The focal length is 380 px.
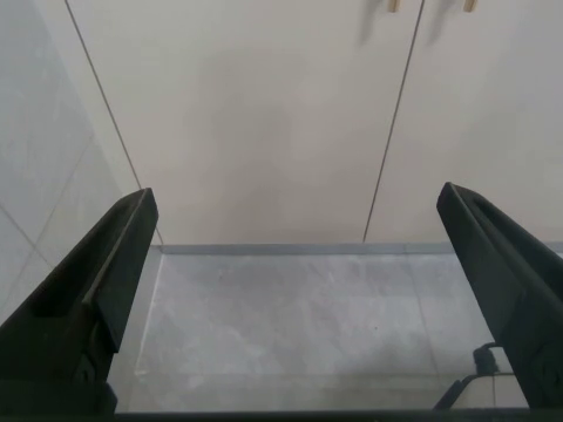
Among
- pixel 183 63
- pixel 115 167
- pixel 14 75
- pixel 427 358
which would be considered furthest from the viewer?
pixel 427 358

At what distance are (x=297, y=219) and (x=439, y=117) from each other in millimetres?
284

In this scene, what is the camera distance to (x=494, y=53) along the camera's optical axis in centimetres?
45.6

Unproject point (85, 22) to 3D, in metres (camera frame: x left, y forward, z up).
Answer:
(0.223, 0.421, 0.214)

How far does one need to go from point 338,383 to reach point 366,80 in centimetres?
51.1

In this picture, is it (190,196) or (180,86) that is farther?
(190,196)

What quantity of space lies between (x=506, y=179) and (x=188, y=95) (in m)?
0.509

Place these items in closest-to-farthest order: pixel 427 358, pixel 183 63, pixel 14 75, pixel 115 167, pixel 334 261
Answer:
pixel 14 75 < pixel 183 63 < pixel 115 167 < pixel 427 358 < pixel 334 261

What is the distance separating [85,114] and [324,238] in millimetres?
450

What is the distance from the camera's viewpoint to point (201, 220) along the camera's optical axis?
2.222ft

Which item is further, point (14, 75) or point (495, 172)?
point (495, 172)

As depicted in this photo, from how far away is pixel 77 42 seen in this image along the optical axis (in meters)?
0.437

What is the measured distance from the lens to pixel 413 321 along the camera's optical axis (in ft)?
2.447

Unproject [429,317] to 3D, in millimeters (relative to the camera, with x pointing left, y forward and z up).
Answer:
(-293, 753, -210)

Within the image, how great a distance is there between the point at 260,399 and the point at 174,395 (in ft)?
0.494

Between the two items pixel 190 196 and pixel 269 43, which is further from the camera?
pixel 190 196

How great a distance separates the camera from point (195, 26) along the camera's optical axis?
425mm

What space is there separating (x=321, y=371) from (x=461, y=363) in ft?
0.843

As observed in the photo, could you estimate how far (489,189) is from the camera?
63.3 cm

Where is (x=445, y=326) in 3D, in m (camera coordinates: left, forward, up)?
(-0.317, 0.739, -0.224)

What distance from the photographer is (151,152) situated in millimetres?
559

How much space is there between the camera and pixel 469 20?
426 millimetres

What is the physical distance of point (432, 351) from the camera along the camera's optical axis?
710mm
